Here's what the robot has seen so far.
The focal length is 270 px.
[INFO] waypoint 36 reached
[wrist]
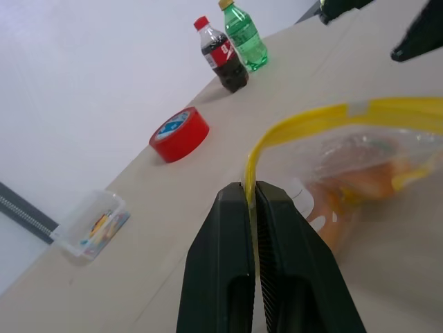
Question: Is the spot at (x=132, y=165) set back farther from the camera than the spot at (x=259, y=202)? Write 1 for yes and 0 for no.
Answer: 1

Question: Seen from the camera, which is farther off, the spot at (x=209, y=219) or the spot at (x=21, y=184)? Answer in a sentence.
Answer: When the spot at (x=209, y=219) and the spot at (x=21, y=184) are compared by camera distance, the farther is the spot at (x=21, y=184).

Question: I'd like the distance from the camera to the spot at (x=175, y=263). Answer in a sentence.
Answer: The distance from the camera to the spot at (x=175, y=263) is 27.5 centimetres.

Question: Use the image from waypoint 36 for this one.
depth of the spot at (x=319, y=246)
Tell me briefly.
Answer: The depth of the spot at (x=319, y=246) is 6.5 centimetres.

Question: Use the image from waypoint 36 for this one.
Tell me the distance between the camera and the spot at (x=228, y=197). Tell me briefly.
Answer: The spot at (x=228, y=197) sits 7.9 centimetres from the camera.

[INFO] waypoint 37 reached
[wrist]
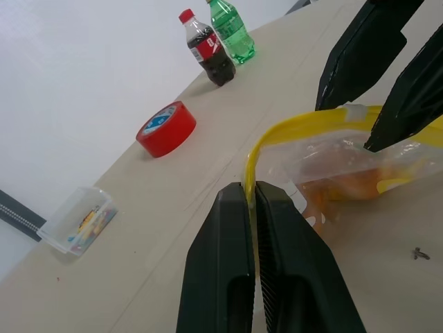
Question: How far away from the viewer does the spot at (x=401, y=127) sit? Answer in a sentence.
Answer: In this image, the depth of the spot at (x=401, y=127) is roughly 11.1 centimetres.

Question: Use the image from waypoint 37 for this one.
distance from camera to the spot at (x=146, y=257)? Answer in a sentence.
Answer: Judging by eye, the spot at (x=146, y=257) is 29.0 centimetres from the camera.

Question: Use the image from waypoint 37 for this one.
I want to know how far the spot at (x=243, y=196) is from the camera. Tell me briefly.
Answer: The camera depth at the spot at (x=243, y=196) is 8.2 centimetres.

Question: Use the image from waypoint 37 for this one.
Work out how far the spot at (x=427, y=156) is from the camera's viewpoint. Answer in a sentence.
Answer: From the lens, the spot at (x=427, y=156) is about 16.7 centimetres away.

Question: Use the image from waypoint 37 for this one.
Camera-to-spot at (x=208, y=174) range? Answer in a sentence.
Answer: Looking through the camera, the spot at (x=208, y=174) is about 34.5 centimetres away.

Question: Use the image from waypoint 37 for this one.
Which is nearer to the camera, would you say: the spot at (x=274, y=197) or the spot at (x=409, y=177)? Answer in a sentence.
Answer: Between the spot at (x=274, y=197) and the spot at (x=409, y=177), the one closer to the camera is the spot at (x=274, y=197).

